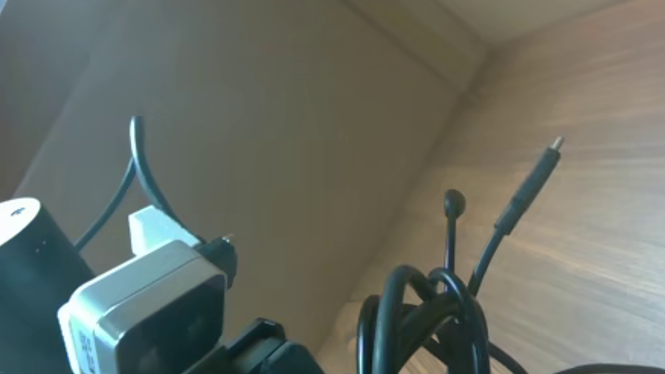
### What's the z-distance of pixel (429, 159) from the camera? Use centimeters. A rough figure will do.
98

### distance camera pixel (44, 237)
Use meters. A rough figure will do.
0.22

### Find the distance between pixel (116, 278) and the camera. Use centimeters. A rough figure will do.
16

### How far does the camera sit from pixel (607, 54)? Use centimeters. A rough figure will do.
64

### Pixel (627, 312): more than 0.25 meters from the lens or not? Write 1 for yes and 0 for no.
1

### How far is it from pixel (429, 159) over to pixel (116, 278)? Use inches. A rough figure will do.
34

